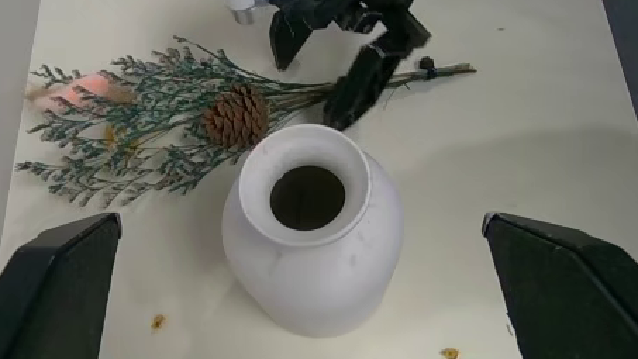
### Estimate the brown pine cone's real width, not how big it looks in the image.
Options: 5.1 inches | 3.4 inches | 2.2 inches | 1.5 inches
1.5 inches

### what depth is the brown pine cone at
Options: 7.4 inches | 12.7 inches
12.7 inches

